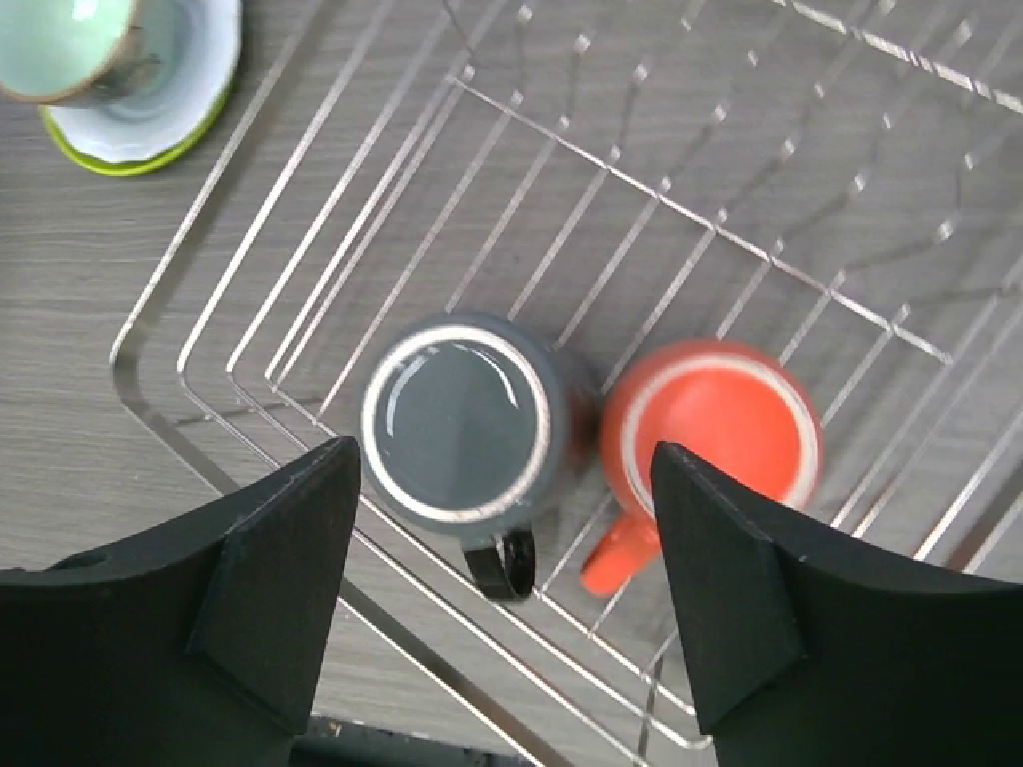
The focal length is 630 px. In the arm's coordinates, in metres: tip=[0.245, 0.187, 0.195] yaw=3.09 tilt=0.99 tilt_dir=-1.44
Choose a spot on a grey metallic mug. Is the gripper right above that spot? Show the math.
Grey metallic mug: pixel (461, 437)
Spot straight below the gripper: (561, 452)
Error right in the picture ≈ -0.036 m
Error up in the picture ≈ 0.005 m
Picture right, in the arm's axes = (cos(yaw), sin(yaw)) = (cos(3.09), sin(3.09)) = (-0.999, 0.052)
Picture up, in the arm's axes = (-sin(yaw), cos(yaw)) = (-0.052, -0.999)
Move = error right · picture right + error up · picture up = -0.036 · (-0.999, 0.052) + 0.005 · (-0.052, -0.999) = (0.036, -0.007) m
Goal = tip + move = (0.245, 0.187) + (0.036, -0.007) = (0.281, 0.180) m
Distance to move = √(0.036² + (-0.007)²) = 0.037 m
Lined up (within 0.02 m)? 0.037 ≥ 0.02, so no
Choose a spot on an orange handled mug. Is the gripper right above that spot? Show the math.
Orange handled mug: pixel (716, 429)
Spot straight below the gripper: (561, 452)
Error right in the picture ≈ 0.051 m
Error up in the picture ≈ 0.008 m
Picture right, in the arm's axes = (cos(yaw), sin(yaw)) = (cos(3.09), sin(3.09)) = (-0.999, 0.052)
Picture up, in the arm's axes = (-sin(yaw), cos(yaw)) = (-0.052, -0.999)
Move = error right · picture right + error up · picture up = 0.051 · (-0.999, 0.052) + 0.008 · (-0.052, -0.999) = (-0.051, -0.005) m
Goal = tip + move = (0.245, 0.187) + (-0.051, -0.005) = (0.194, 0.182) m
Distance to move = √((-0.051)² + (-0.005)²) = 0.051 m
Lined up (within 0.02 m)? 0.051 ≥ 0.02, so no
